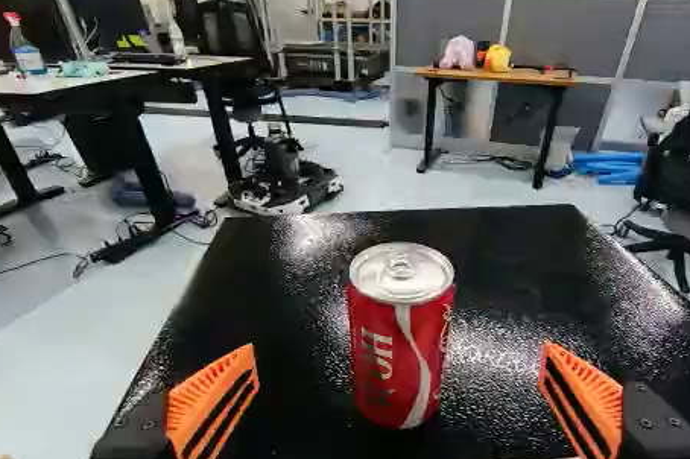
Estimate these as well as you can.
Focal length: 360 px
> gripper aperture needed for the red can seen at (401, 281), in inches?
~2.0 inches
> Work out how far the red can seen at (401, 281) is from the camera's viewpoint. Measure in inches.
~7.3 inches
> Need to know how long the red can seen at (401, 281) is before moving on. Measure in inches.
~4.4 inches
